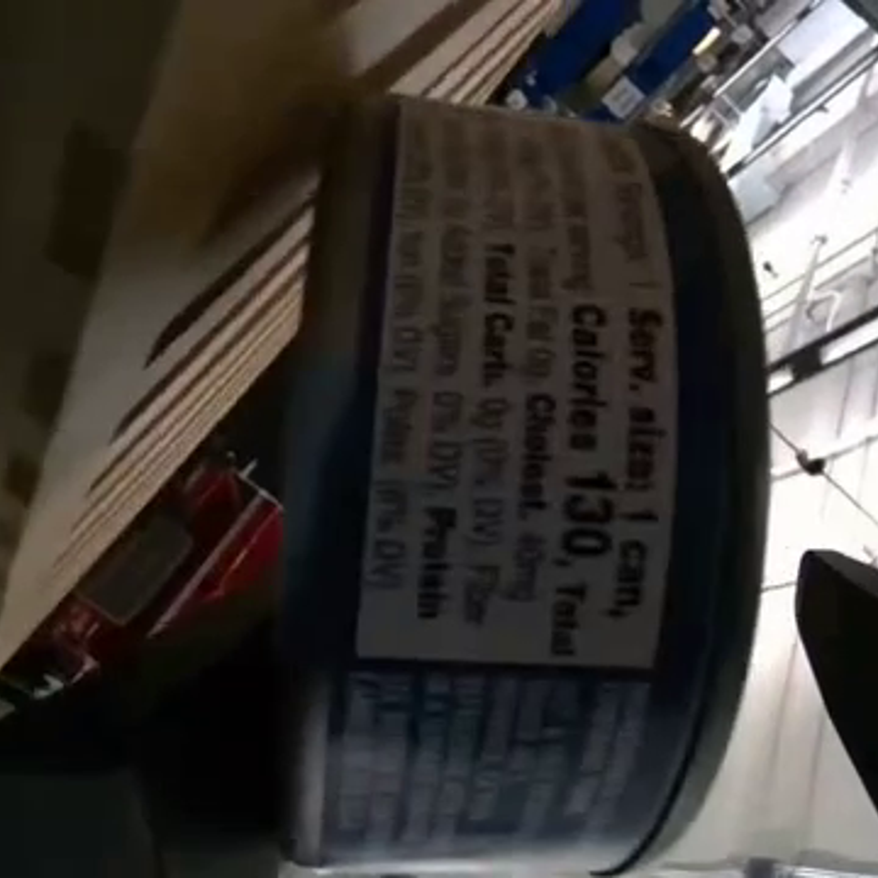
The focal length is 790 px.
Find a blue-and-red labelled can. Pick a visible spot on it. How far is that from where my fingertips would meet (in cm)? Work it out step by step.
Where the fingertips would meet: pixel (571, 584), depth ≈ 11.0 cm
Blue-and-red labelled can: pixel (528, 430), depth ≈ 7.1 cm
Ahead = object depth - fingertip depth = 7.1 - 11.0 = -3.9 cm
Right of the fingertips ≈ -0.7 cm
Down from the fingertips ≈ -2.0 cm
Straight-line distance = sqrt(ahead^2 + right^2 + down^2) = sqrt((-3.9)^2 + (-0.7)^2 + (-2.0)^2) = 4.4 cm
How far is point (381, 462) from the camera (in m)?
0.068
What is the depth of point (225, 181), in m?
0.074
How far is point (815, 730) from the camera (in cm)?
309.9
